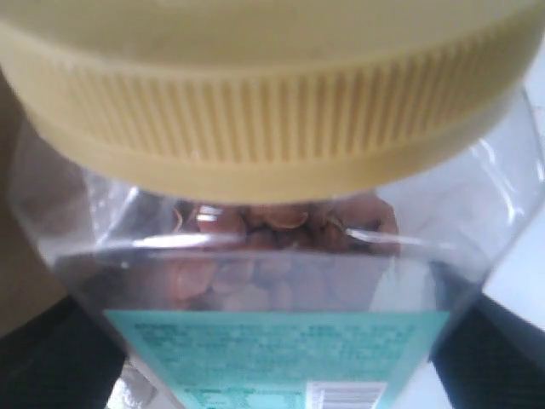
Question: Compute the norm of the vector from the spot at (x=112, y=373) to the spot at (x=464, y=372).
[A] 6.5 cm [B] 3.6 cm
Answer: A

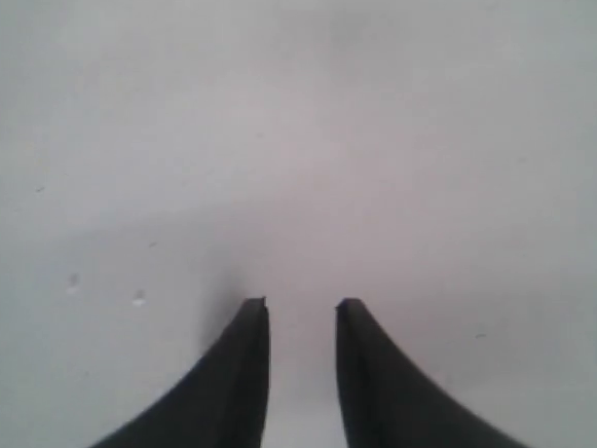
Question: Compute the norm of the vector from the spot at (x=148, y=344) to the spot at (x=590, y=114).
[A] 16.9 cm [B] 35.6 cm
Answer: A

